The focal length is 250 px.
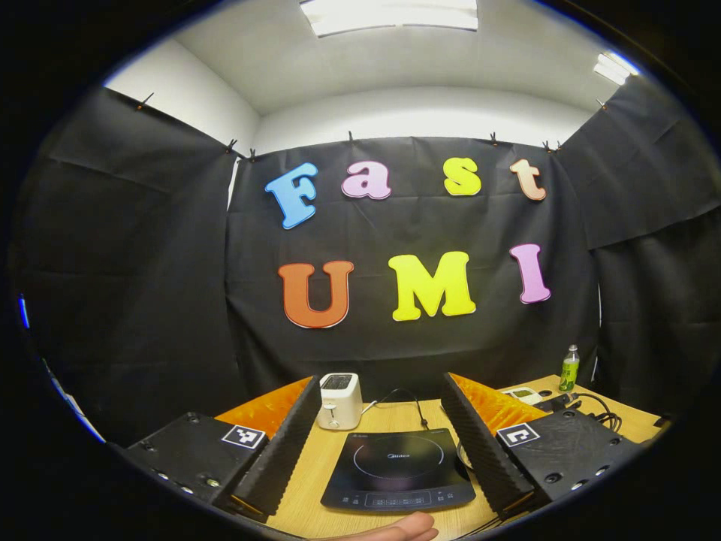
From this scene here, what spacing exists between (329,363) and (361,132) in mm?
1393

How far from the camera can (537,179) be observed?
0.947 metres

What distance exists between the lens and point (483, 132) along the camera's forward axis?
113.2 centimetres

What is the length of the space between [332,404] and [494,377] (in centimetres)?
68.8

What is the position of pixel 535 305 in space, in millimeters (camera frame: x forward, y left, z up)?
(819, -745, -170)

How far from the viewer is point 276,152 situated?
1.130 m

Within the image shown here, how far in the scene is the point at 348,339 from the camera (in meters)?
0.898

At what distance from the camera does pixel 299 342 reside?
35.35 inches

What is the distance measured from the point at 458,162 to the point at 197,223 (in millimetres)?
1252

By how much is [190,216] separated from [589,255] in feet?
6.026

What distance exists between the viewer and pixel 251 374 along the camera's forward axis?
880mm

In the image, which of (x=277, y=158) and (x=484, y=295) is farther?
(x=277, y=158)

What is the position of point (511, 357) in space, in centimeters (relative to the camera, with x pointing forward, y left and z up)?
(80.0, -62.0, -41.6)

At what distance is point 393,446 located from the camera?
420 mm

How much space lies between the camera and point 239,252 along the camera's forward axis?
39.00 inches

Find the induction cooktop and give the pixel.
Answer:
(398,466)

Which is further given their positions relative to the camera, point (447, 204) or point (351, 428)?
point (447, 204)
